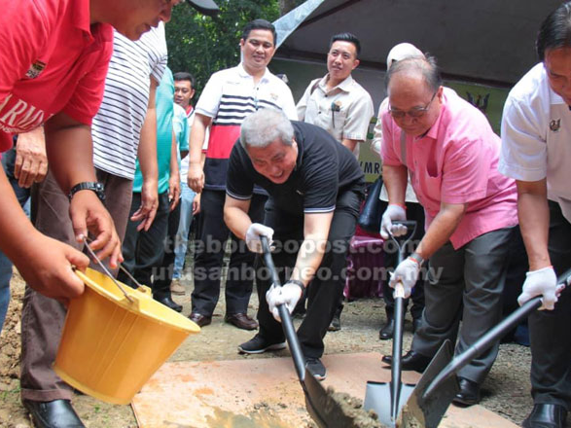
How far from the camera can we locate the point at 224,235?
3.61 metres

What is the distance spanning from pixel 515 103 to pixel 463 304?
127 cm

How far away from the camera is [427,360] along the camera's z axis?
9.93 ft

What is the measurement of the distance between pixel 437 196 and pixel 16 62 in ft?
7.07

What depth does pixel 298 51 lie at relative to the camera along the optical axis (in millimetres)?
5516

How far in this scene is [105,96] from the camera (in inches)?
91.7

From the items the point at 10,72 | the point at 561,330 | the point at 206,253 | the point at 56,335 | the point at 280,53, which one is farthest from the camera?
the point at 280,53

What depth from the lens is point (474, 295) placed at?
2711mm

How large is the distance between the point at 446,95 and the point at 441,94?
11cm

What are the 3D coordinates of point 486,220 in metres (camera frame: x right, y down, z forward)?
(0.99, 0.03, 2.72)

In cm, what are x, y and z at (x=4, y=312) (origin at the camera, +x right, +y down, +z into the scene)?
(-80, 28, 157)

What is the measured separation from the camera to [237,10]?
861cm

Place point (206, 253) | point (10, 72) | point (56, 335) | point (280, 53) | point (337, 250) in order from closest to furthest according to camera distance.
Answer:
point (10, 72)
point (56, 335)
point (337, 250)
point (206, 253)
point (280, 53)

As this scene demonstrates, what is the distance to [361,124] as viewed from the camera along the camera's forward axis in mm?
4025

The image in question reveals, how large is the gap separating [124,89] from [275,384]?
5.00 ft

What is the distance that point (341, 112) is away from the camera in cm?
402

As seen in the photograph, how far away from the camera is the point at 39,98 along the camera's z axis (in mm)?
1384

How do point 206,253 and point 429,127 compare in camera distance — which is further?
point 206,253

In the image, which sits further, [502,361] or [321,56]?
[321,56]

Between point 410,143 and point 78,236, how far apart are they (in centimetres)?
183

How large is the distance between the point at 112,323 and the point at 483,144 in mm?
1961

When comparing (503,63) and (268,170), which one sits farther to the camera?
(503,63)

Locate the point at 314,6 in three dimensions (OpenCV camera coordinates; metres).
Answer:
(0.25, -1.81, 4.82)
